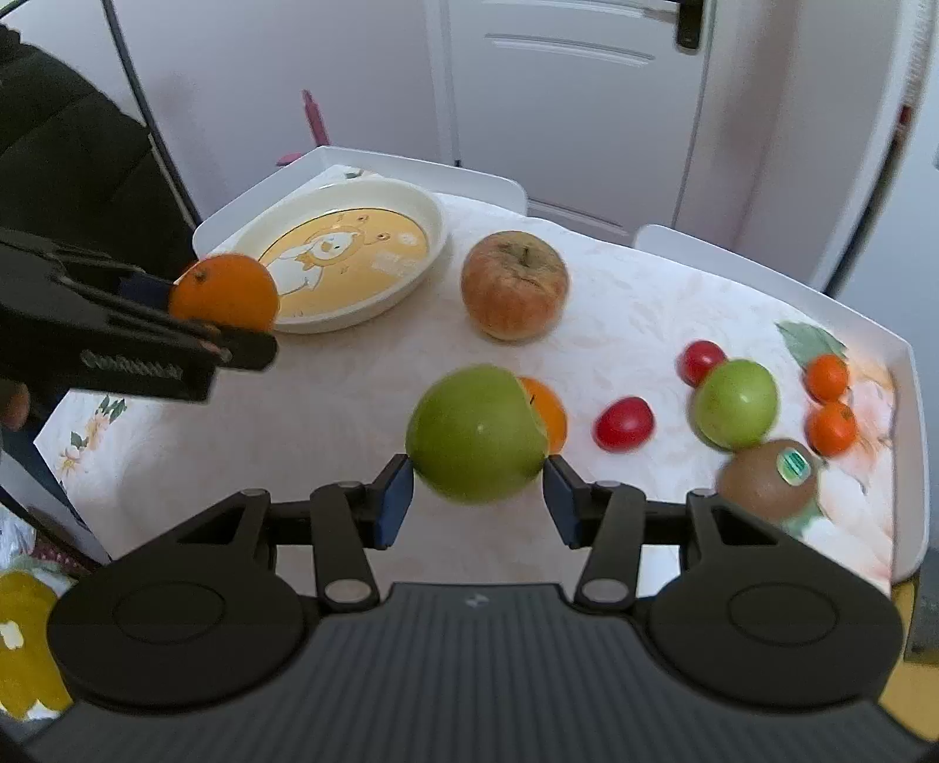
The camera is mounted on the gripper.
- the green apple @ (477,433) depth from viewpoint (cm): 12.0
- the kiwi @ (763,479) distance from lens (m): 0.190
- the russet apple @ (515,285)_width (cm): 6.8
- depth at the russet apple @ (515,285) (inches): 10.0
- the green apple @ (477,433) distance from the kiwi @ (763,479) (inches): 6.8
